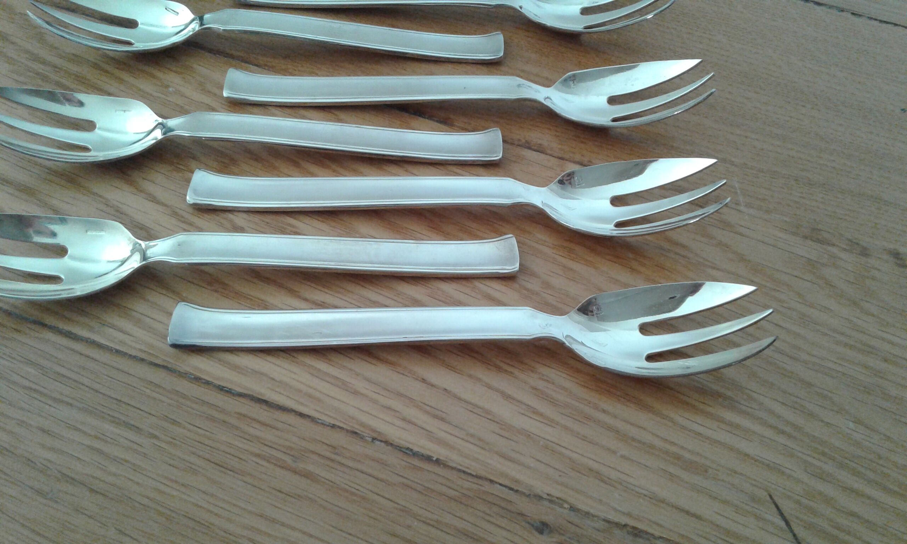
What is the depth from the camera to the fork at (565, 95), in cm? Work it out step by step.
Edge pixels: (244, 101), (713, 92)
Real size across the view ≈ 15.2 cm
Apparent size = √((713 − 244)² + (101 − 92)²) = 469 px
Focal length ≈ 760 px
Depth = focal length × real size / apparent size = 760 × 15.2 / 469 = 24.6 cm
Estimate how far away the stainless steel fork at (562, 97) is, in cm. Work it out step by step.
Edge pixels: (239, 100), (714, 91)
Real size across the view ≈ 15.4 cm
Apparent size = √((714 − 239)² + (100 − 91)²) = 475 px
Depth = focal length × real size / apparent size = 760 × 15.4 / 475 = 24.6 cm
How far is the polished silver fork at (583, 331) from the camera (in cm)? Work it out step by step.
Edge pixels: (168, 339), (775, 339)
Real size across the view ≈ 16.0 cm
Apparent size = 775 − 168 = 607 px
Depth = focal length × real size / apparent size = 760 × 16.0 / 607 = 20.0 cm
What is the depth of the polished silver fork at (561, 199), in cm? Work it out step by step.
Edge pixels: (185, 199), (724, 182)
Real size across the view ≈ 15.8 cm
Apparent size = √((724 − 185)² + (199 − 182)²) = 539 px
Depth = focal length × real size / apparent size = 760 × 15.8 / 539 = 22.3 cm
